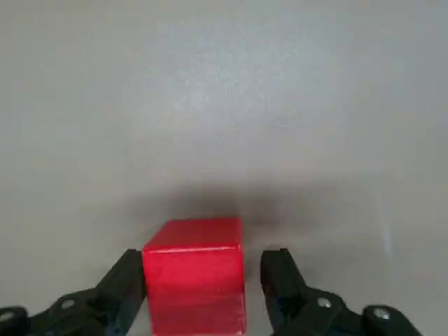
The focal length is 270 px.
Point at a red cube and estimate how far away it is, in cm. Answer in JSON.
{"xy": [193, 257], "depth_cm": 12.4}
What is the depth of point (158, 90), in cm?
17.2
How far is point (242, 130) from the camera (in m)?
0.172
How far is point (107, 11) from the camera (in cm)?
17.0
